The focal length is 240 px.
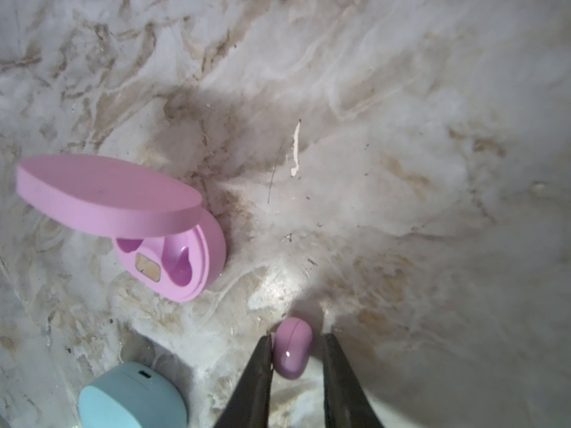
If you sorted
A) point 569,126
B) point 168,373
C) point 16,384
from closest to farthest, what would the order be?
point 569,126
point 168,373
point 16,384

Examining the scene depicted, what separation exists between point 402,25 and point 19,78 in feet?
0.771

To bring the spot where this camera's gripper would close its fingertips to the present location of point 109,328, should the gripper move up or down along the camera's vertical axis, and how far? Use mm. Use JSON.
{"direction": "down", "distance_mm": 20}

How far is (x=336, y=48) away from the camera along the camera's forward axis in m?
0.081

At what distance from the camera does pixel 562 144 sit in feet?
0.196

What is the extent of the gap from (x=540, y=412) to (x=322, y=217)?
8.6 cm

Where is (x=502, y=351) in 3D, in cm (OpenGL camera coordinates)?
(6.7, -4.0, -7.2)

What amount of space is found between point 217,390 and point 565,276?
147 mm

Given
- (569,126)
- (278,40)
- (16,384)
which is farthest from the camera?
(16,384)

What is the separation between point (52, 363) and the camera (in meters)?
0.203

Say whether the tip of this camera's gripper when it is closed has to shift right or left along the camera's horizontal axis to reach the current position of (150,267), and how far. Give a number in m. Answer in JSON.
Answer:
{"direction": "left", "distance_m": 0.062}

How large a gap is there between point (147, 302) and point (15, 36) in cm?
18.4

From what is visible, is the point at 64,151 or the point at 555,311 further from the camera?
the point at 64,151

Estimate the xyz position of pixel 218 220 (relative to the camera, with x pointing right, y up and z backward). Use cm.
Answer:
(-3.0, -0.3, -11.2)

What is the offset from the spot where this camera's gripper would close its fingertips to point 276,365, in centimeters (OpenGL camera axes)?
(-0.7, -0.3, 0.6)

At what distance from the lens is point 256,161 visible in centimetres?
10.0

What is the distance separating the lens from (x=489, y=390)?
0.244ft

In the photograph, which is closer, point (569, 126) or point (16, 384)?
point (569, 126)

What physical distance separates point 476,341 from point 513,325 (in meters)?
0.011

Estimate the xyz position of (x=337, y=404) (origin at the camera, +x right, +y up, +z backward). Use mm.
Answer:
(14, -48, -65)

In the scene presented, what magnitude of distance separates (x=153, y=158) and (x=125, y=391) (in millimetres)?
113

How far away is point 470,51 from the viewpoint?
6.6 centimetres

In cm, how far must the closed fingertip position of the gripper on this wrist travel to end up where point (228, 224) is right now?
5.5

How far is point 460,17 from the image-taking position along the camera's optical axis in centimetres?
6.6

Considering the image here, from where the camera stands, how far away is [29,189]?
0.071m

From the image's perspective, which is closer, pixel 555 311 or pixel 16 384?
pixel 555 311

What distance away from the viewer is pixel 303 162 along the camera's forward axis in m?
0.091
